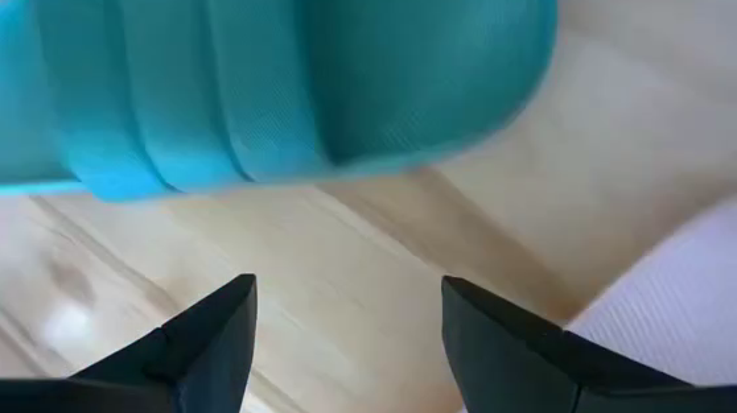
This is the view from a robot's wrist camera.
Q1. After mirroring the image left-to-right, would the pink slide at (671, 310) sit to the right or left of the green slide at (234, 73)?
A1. left

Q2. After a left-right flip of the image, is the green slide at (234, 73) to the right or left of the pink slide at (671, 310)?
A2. right

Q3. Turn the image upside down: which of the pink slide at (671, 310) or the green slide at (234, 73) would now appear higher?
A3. the pink slide

